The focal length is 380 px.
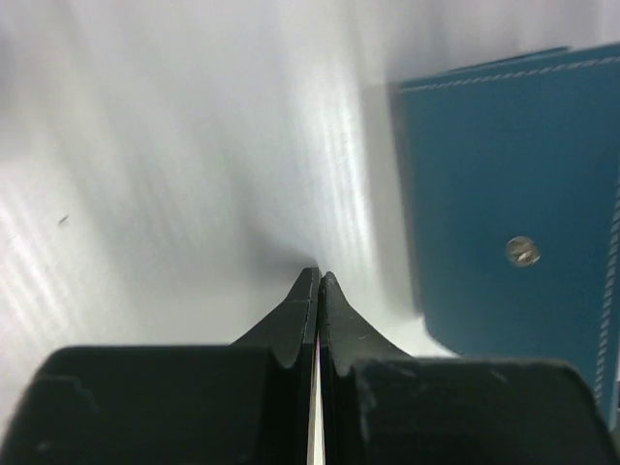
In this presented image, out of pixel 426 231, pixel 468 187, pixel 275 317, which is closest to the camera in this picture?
pixel 275 317

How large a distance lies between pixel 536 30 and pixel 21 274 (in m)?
0.212

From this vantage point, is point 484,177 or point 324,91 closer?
point 484,177

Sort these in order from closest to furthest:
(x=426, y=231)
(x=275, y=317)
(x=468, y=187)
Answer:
(x=275, y=317), (x=468, y=187), (x=426, y=231)

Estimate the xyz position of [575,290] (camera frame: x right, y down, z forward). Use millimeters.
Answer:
(67, 15, 96)

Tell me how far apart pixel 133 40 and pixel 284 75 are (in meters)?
0.047

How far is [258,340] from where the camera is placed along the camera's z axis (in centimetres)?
8.2

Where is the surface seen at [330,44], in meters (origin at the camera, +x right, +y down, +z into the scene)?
(0.006, -0.066, 0.131)

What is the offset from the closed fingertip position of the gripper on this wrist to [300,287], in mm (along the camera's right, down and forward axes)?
(-6, -2, -26)

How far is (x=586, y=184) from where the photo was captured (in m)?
0.087

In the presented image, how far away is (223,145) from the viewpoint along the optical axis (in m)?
0.129

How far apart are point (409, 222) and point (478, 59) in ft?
0.230

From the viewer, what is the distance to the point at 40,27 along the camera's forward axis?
106mm

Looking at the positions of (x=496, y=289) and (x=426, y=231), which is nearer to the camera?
(x=496, y=289)

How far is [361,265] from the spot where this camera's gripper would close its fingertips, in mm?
21

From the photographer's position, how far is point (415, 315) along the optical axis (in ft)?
0.571

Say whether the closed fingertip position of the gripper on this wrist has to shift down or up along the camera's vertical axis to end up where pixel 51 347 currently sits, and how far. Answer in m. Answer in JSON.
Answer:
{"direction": "down", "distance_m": 0.020}

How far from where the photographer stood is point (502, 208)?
11.0 cm

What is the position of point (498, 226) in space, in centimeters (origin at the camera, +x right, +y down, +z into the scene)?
(5.5, -0.2, 11.3)

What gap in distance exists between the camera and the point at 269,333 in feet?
0.281

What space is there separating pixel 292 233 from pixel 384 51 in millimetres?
75

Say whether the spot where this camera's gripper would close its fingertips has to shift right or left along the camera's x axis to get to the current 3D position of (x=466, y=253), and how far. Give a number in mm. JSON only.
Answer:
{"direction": "right", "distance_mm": 51}

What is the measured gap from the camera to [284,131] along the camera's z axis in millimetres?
134

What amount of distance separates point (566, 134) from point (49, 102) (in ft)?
0.459

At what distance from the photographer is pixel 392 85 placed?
0.465 ft

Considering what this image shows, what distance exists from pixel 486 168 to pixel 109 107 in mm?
116
